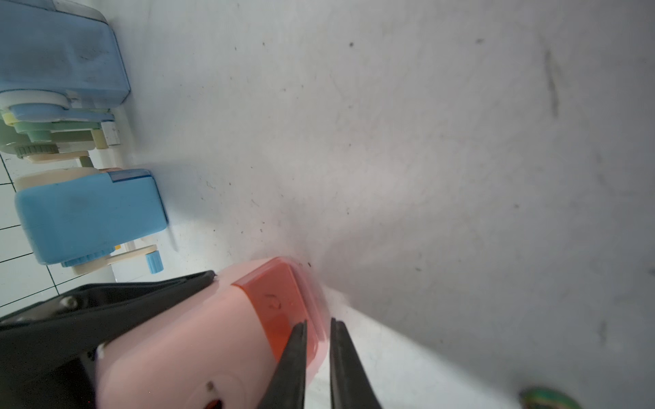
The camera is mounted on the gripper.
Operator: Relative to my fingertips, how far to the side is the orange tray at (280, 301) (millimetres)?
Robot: left by 18 mm
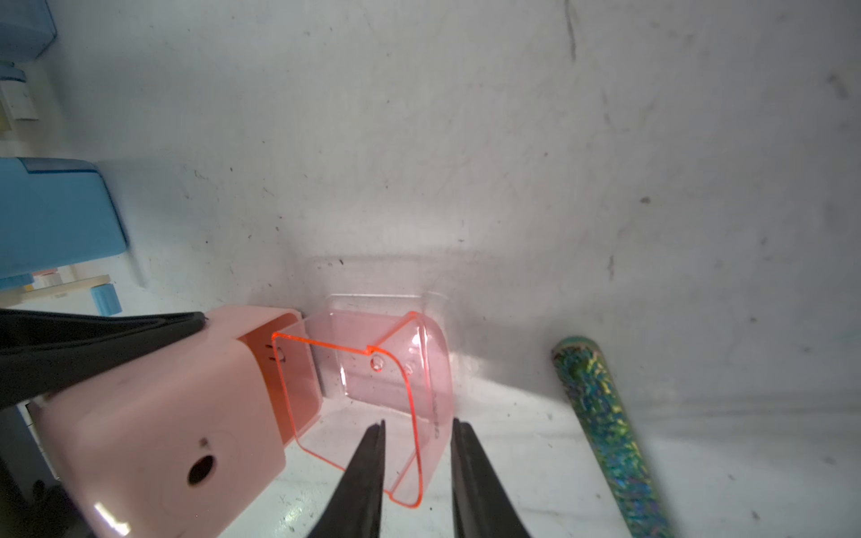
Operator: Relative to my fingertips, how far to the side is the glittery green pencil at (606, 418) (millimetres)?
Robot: right by 57 mm
